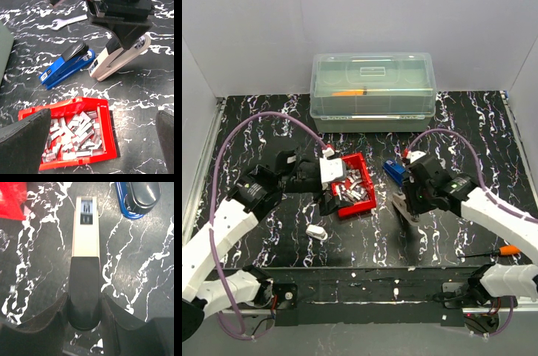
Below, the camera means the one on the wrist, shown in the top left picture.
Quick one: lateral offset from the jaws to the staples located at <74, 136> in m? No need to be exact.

left: 0.07

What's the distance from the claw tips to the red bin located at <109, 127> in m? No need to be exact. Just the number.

0.22

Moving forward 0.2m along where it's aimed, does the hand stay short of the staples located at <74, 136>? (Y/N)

N

